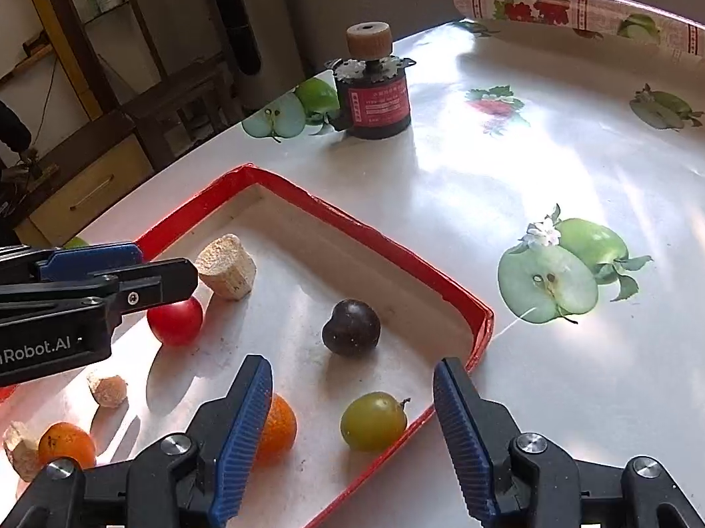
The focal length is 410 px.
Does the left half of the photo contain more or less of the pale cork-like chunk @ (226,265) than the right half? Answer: more
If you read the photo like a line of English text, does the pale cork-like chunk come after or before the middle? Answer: before
